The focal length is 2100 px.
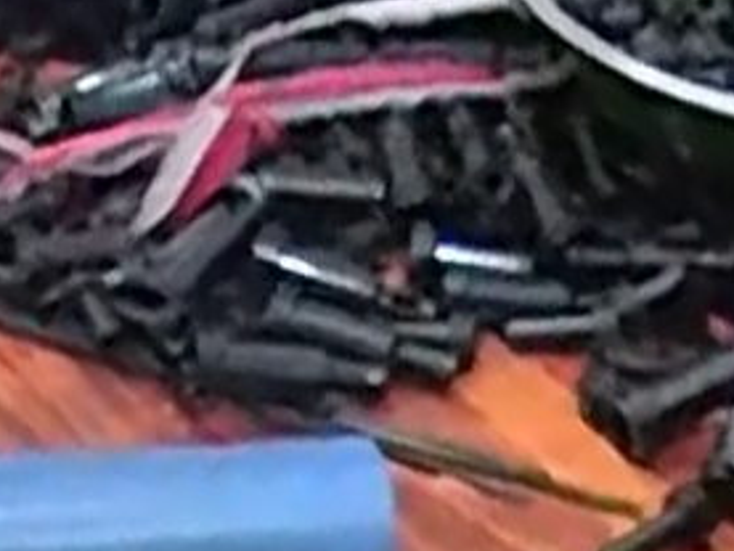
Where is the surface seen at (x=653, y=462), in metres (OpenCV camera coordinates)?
(0.092, 0.060, 0.684)

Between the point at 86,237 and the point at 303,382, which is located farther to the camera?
the point at 86,237

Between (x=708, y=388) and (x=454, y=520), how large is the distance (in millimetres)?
98

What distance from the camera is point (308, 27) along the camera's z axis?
32.88 inches

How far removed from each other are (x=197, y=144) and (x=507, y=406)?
0.152 meters

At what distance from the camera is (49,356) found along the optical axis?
0.723 metres

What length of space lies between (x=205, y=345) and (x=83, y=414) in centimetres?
5.6

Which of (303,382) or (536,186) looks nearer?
(303,382)

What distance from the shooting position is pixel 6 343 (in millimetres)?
728

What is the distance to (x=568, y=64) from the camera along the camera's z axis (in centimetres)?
83.0

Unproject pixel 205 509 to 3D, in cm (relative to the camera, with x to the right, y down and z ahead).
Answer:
(-4.8, 7.0, 62.8)

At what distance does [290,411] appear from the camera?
0.700 m

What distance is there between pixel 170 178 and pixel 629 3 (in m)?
0.186

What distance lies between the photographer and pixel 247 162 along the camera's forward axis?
76.8 centimetres

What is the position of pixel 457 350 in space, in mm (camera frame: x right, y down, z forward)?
(31, 26, 727)

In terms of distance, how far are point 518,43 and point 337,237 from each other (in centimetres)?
12.3

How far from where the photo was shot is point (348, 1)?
0.858m

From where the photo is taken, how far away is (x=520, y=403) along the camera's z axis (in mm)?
713

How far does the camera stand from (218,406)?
0.696 metres

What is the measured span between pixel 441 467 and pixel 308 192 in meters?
0.153

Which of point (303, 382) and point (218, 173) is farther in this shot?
point (218, 173)
